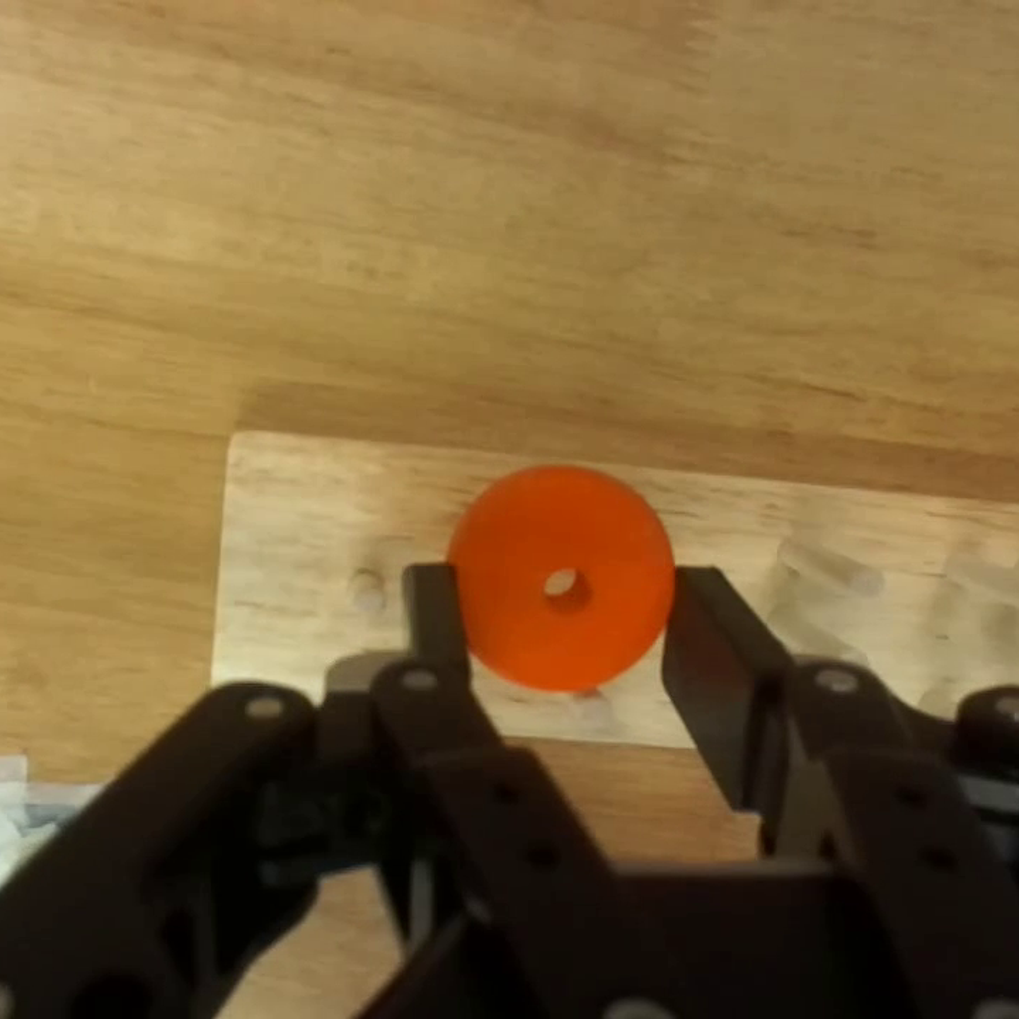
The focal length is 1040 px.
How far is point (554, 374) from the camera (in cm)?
19.9
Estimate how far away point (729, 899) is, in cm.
9.2
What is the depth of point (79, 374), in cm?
19.3
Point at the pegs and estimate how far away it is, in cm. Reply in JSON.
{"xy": [831, 565], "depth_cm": 19.1}
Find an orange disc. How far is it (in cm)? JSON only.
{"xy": [561, 511], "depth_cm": 16.3}
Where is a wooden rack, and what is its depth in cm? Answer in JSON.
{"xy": [313, 494], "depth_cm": 18.7}
